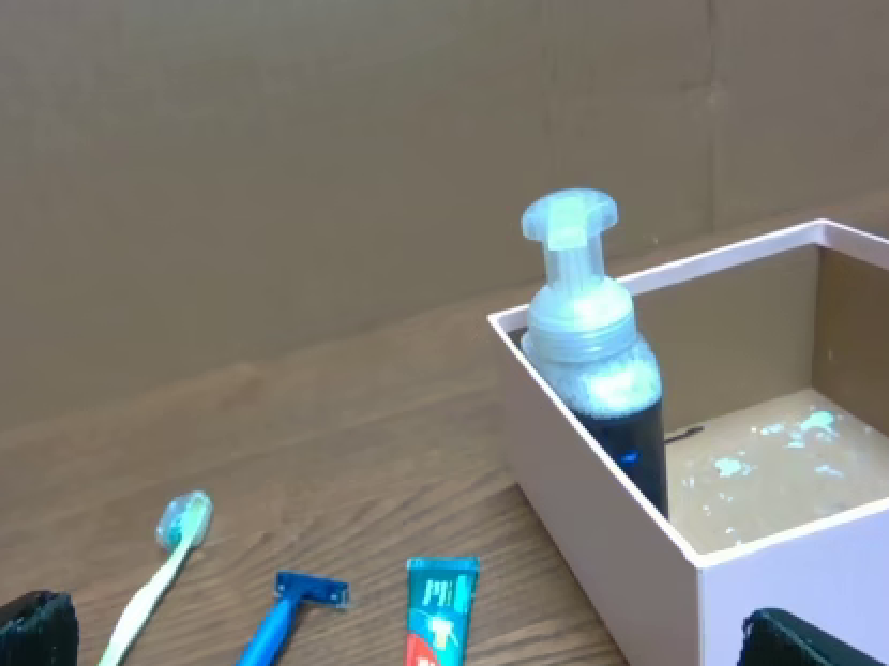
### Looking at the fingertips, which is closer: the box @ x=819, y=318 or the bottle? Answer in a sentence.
Of the box and the bottle, the fingers are closer to the bottle.

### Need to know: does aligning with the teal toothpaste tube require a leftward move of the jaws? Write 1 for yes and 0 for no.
0

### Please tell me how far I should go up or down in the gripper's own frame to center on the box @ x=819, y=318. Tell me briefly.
Move 61 mm down.

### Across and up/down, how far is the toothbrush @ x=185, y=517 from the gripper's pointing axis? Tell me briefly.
Go 132 mm to the left and 180 mm down.

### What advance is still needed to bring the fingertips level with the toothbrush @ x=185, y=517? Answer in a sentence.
For the fingertips to be even with the toothbrush @ x=185, y=517, the arm must advance 268 mm.

